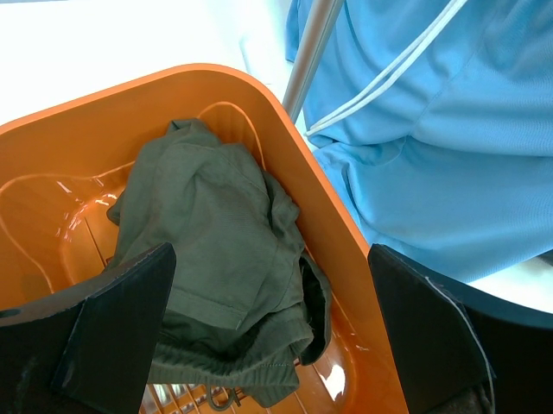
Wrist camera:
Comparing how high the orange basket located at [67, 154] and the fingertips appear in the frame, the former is higher.
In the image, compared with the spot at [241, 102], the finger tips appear lower.
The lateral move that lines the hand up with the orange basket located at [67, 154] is 0.199 m to the left.
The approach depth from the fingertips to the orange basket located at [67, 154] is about 0.162 m.
